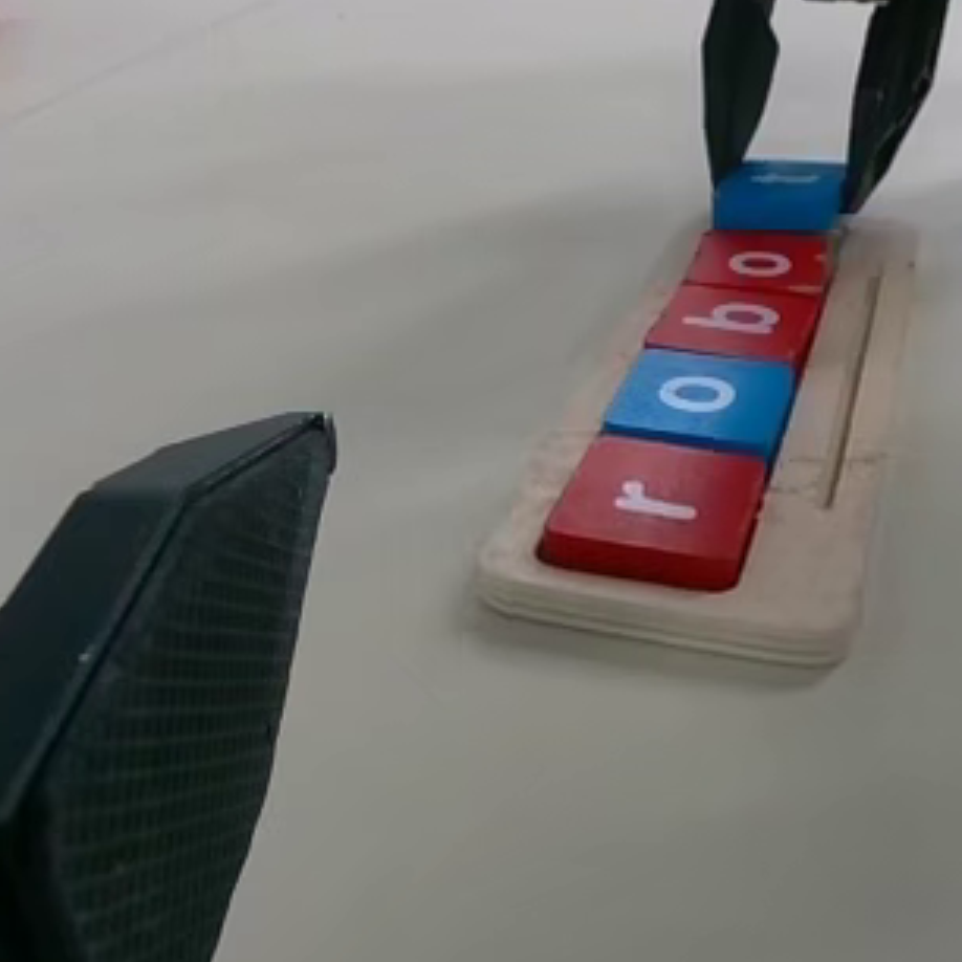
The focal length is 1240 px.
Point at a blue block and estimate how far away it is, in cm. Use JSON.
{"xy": [680, 397], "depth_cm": 22.3}
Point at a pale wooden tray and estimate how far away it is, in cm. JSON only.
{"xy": [793, 608], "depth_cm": 17.6}
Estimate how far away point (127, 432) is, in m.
0.233
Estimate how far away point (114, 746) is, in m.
0.063
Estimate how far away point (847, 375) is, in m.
0.242
